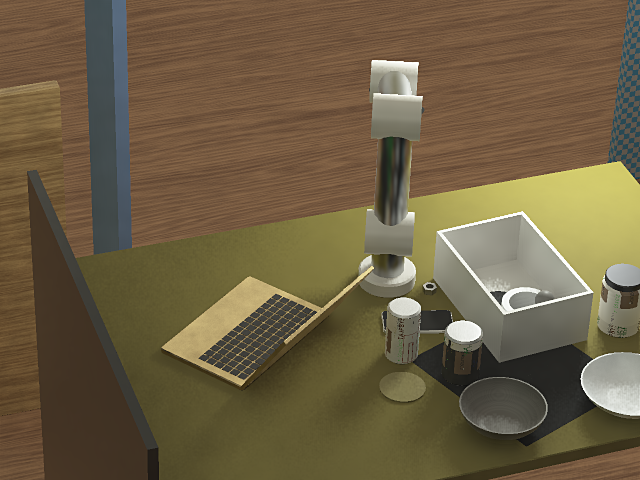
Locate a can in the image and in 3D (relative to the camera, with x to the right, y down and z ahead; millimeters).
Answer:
[402,330], at (161, 177, 4259)

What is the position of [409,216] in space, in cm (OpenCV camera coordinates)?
(18.2, -4.8, 443.5)

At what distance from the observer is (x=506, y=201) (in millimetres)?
4788

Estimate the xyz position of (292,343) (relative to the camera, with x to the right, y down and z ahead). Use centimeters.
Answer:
(-5.3, 20.1, 422.8)

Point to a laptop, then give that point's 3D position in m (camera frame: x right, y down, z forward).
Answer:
(249, 331), at (-0.141, 0.183, 4.364)

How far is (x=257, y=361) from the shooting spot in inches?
168.81

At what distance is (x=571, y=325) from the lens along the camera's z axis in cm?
435.3

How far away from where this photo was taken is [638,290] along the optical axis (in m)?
4.345

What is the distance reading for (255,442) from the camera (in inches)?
161.87

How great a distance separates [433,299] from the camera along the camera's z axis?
4491 millimetres

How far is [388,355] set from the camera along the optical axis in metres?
4.313

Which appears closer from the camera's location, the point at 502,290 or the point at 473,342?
the point at 473,342

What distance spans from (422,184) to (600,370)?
7.446 ft

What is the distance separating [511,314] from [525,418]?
21.5 centimetres

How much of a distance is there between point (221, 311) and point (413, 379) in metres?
0.429

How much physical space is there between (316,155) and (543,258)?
2.195 meters

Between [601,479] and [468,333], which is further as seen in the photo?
[601,479]

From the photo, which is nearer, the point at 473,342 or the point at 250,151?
the point at 473,342

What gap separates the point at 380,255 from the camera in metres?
4.458
